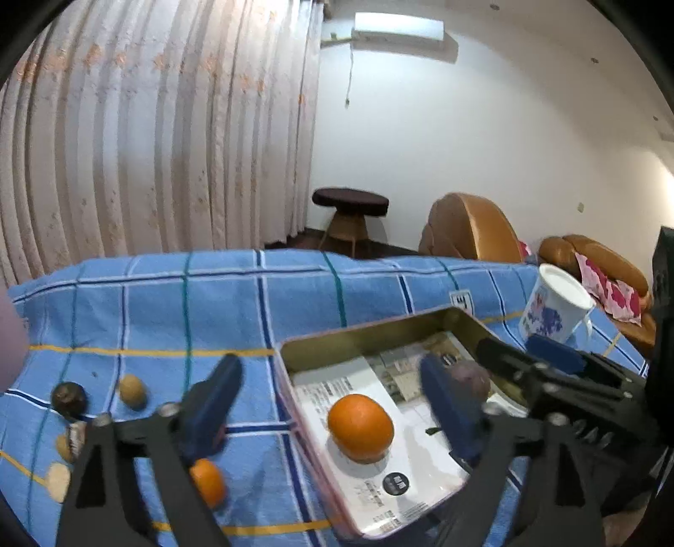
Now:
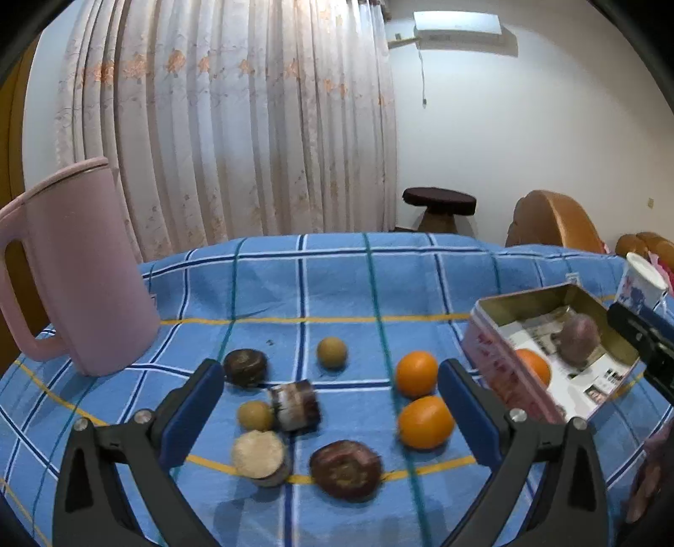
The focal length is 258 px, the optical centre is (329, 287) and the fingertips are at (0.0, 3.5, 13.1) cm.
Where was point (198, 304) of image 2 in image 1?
[52, 330]
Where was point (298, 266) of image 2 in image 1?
[121, 294]
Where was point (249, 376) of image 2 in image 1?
[65, 410]
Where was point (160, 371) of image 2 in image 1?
[21, 398]
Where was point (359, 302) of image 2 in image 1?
[172, 334]
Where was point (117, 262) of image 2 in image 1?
out of view
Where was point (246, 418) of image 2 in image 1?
[58, 448]
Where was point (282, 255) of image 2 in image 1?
[112, 281]
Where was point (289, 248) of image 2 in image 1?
[118, 274]
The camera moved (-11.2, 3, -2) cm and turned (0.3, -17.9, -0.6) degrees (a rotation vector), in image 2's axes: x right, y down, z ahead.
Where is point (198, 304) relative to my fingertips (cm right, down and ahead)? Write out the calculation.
In image 1: (52, 330)
Lens distortion: too large to triangulate
Estimated depth ~ 28.5 cm
Right of the camera ~ -15.9 cm
Down from the camera ~ 2.1 cm
From the fingertips = (right, down, depth) - fingertips = (-15.9, 2.1, 28.5) - (0.0, 3.5, 13.1) = (-15.9, -1.4, 15.4) cm
If I closed now, would that point be between the fingertips? no
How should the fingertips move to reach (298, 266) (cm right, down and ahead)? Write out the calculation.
In image 1: (121, 294)
Lens distortion: too large to triangulate
Estimated depth ~ 28.6 cm
Right of the camera = (x - centre x) * depth / focal length = (298 - 329) * 28.6 / 258 = -3.4 cm
Down from the camera = (y - centre y) * depth / focal length = (266 - 287) * 28.6 / 258 = -2.3 cm
From the fingertips = (right, down, depth) - fingertips = (-3.4, -2.3, 28.6) - (0.0, 3.5, 13.1) = (-3.4, -5.8, 15.5) cm
If I closed now, would that point be between the fingertips? no
